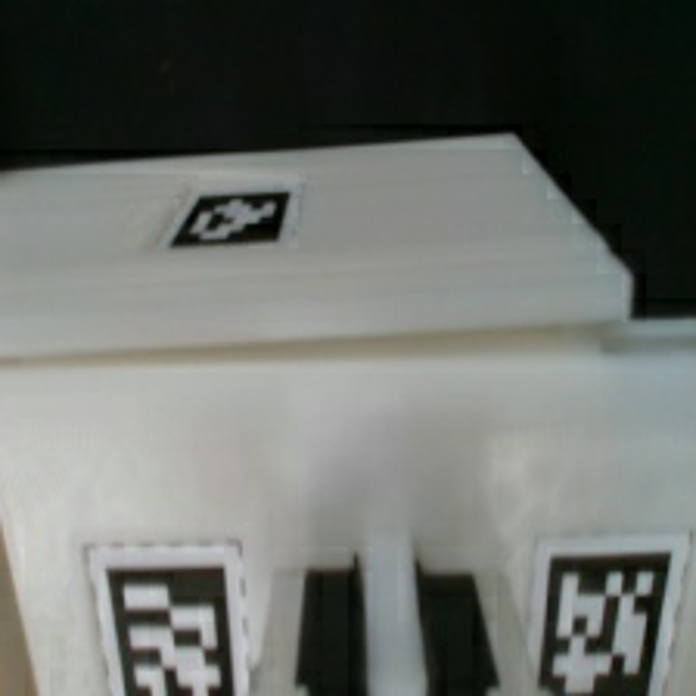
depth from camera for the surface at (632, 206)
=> 12.6 cm.
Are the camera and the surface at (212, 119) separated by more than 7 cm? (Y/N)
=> Y.
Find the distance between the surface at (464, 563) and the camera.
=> 11.2 cm.
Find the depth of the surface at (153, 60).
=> 11.9 cm.
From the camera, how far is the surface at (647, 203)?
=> 12.6 cm.
